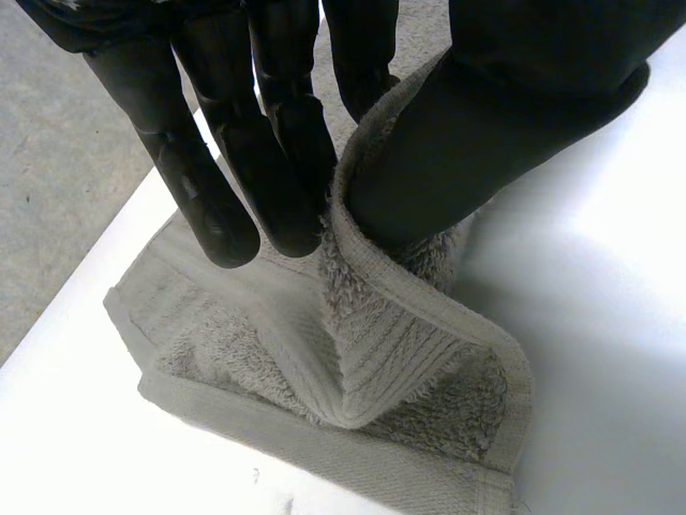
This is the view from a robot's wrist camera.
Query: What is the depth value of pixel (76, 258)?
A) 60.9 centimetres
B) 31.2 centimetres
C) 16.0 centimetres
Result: A
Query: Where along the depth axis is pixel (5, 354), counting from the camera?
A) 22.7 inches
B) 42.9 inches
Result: A
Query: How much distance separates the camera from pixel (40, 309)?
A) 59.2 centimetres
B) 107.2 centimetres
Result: A
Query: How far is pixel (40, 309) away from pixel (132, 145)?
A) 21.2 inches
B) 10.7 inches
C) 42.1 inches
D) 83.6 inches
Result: B
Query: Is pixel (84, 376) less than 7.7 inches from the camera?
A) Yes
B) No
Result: B
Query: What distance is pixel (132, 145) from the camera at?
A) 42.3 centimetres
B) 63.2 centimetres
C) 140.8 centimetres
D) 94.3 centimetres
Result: B
